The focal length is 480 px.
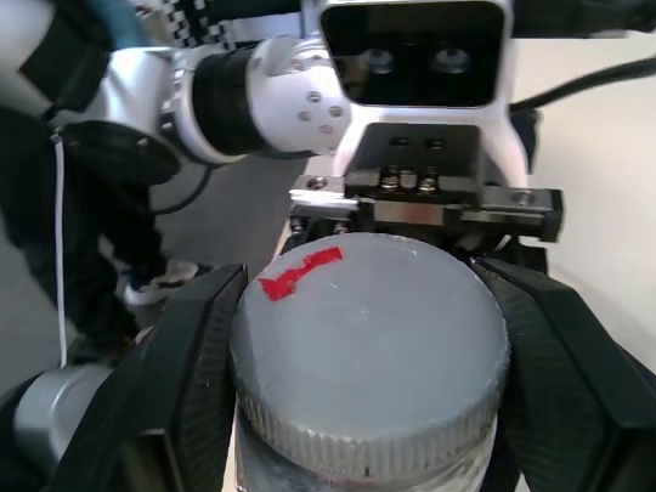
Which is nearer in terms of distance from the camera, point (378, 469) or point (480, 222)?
point (378, 469)

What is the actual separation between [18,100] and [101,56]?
0.163 ft

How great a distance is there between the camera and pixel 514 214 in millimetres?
120

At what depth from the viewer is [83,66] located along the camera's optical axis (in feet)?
0.840

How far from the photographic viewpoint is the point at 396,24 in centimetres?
10.1

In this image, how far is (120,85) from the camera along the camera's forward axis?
0.857 feet

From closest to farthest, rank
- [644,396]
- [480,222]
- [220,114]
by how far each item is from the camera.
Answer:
[644,396] → [480,222] → [220,114]

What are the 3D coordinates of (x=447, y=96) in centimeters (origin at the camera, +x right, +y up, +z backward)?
(2.9, 3.6, -11.5)

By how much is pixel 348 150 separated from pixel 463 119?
0.132 ft

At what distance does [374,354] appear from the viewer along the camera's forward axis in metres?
0.077

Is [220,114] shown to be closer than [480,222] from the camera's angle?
No

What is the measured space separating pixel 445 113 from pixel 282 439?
102mm

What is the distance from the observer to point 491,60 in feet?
0.345

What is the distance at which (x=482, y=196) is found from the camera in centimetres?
12.3

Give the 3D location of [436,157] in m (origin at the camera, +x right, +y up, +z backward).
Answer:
(0.029, 0.024, -0.130)

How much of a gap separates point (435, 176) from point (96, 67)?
0.735 feet

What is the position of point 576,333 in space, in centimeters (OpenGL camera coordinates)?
(3.6, -1.3, -6.9)

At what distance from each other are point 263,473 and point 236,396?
0.013m

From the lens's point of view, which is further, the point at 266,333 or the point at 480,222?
the point at 480,222

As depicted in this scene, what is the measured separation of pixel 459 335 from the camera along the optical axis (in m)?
0.080

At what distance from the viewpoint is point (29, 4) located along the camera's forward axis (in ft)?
0.763

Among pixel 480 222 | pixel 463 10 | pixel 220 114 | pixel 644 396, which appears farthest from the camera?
pixel 220 114
